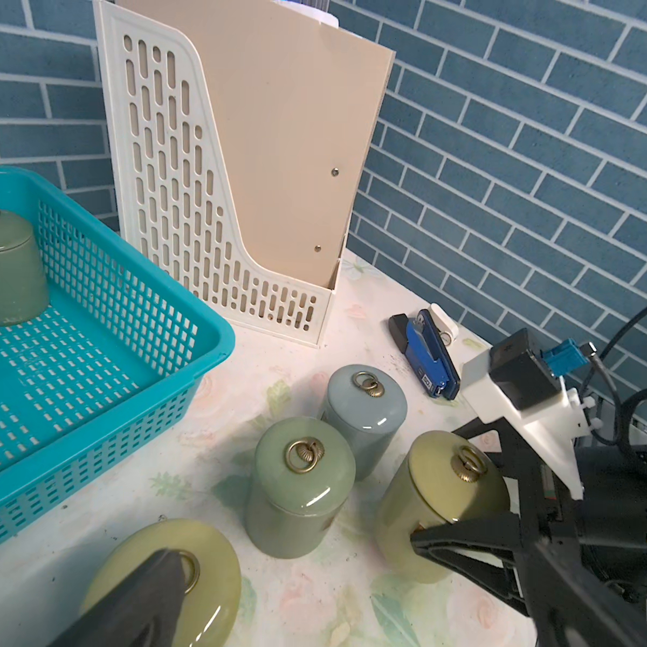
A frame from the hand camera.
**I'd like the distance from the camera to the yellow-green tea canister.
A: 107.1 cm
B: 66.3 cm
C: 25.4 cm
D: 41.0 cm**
C

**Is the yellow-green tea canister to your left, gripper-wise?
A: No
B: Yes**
A

